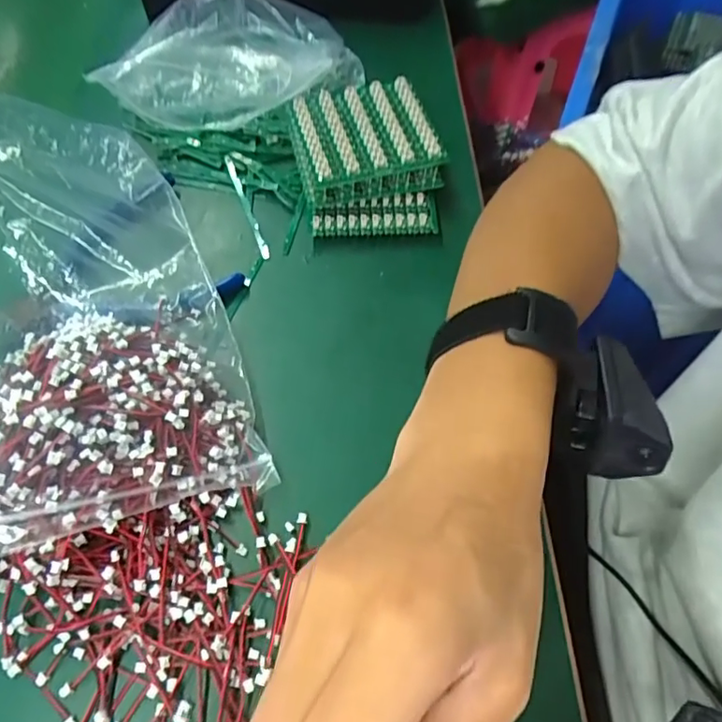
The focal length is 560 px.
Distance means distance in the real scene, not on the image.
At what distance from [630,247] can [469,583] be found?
221mm

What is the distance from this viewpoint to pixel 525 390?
0.687 ft

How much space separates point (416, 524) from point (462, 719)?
2.06 inches

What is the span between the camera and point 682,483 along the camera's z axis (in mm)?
358

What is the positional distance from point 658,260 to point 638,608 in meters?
0.218

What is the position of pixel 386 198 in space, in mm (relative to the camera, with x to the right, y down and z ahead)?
(17, -105, 361)

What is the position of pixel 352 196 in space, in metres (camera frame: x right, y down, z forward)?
(-0.006, -0.105, 0.357)

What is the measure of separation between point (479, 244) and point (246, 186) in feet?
0.537

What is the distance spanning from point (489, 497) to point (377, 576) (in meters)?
0.050

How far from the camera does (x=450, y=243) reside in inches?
14.32

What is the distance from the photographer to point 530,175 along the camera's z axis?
32.7 centimetres

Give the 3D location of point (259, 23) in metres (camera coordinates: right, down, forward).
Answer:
(-0.071, -0.235, 0.389)

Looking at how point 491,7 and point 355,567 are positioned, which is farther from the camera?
point 491,7

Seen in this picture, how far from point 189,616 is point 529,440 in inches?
6.51

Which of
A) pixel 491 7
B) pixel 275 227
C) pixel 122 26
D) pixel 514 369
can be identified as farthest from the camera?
pixel 491 7

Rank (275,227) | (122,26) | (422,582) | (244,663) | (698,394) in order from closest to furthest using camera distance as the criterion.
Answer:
1. (422,582)
2. (244,663)
3. (698,394)
4. (275,227)
5. (122,26)

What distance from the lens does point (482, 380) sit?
0.218 m

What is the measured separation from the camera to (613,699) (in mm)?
350

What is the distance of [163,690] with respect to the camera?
234mm

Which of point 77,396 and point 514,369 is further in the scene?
point 77,396

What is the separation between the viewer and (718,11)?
2.627 feet

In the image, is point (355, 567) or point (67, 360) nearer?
point (355, 567)

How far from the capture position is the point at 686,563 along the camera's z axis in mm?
307
